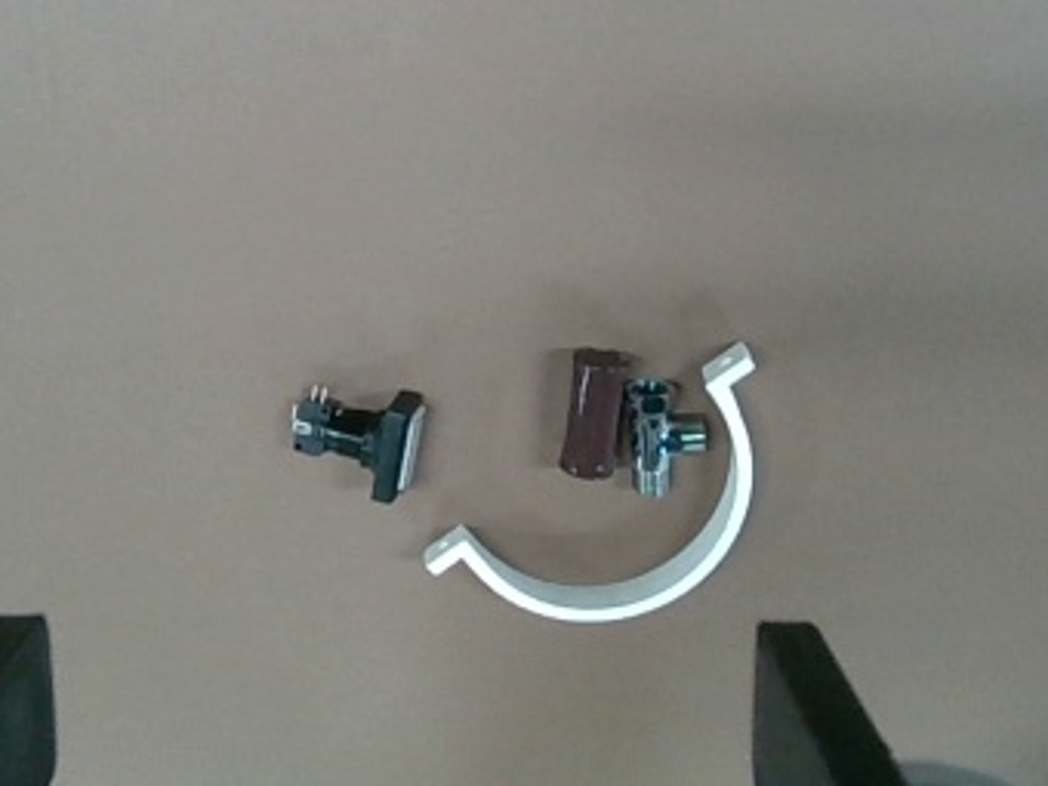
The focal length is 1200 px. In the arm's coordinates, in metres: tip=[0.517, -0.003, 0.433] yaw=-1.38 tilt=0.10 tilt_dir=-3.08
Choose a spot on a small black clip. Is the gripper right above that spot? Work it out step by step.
Small black clip: pixel (365, 433)
Spot straight below the gripper: (469, 196)
Error right in the picture ≈ -0.055 m
Error up in the picture ≈ -0.118 m
Picture right, in the arm's axes = (cos(yaw), sin(yaw)) = (cos(-1.38), sin(-1.38)) = (0.190, -0.982)
Picture up, in the arm's axes = (-sin(yaw), cos(yaw)) = (0.982, 0.190)
Move = error right · picture right + error up · picture up = -0.055 · (0.190, -0.982) + (-0.118) · (0.982, 0.190) = (-0.126, 0.032) m
New position = tip + move = (0.517, -0.003) + (-0.126, 0.032) = (0.391, 0.029) m
Distance to move = √((-0.126)² + 0.032²) = 0.130 m
Lined up (within 0.02 m)? 0.130 ≥ 0.02, so no
